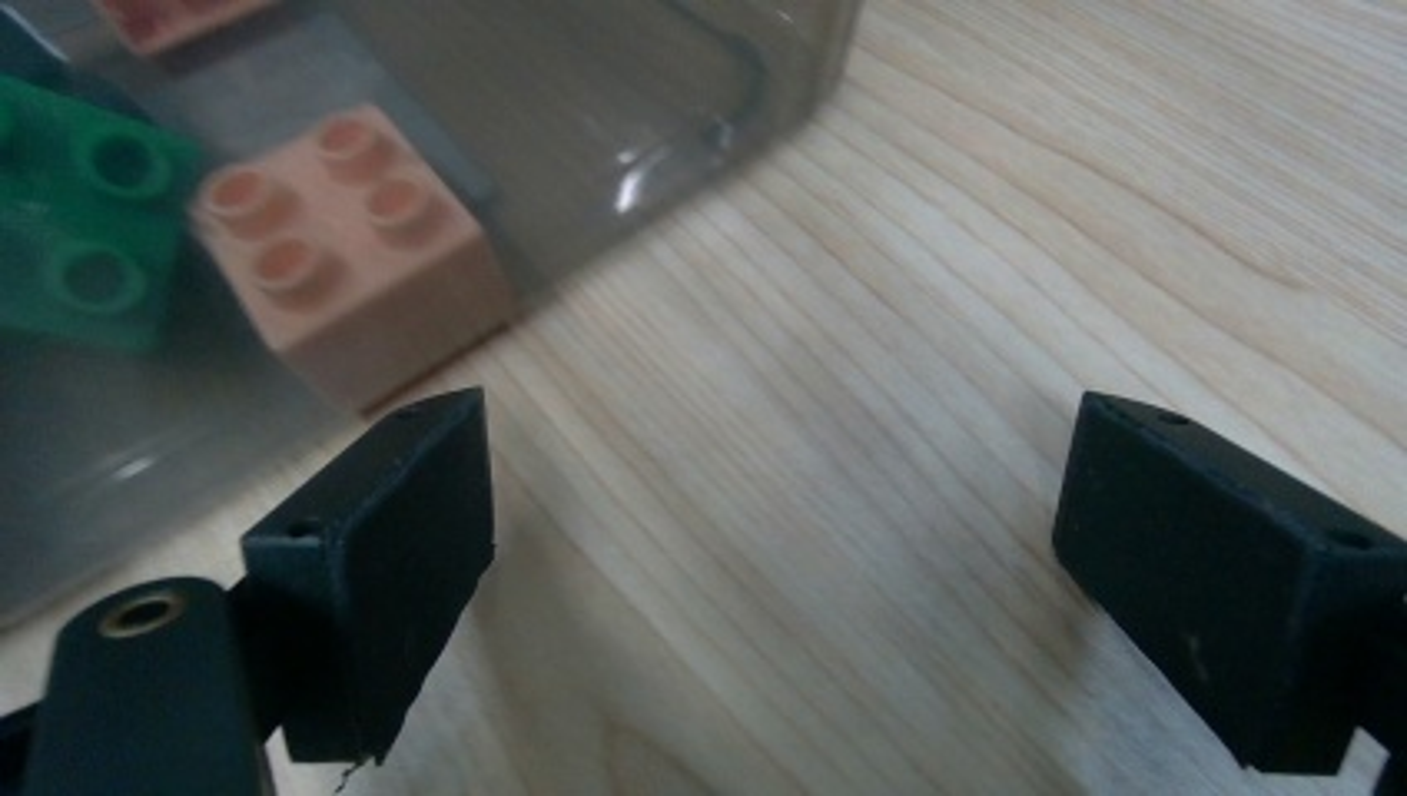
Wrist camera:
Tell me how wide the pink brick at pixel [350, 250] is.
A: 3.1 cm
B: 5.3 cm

A: 3.1 cm

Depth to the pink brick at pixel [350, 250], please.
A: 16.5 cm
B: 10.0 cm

B: 10.0 cm

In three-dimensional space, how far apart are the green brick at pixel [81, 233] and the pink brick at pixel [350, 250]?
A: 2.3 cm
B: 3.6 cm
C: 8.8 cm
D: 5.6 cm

B: 3.6 cm

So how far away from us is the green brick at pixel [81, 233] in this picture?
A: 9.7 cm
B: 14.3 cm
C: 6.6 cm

A: 9.7 cm

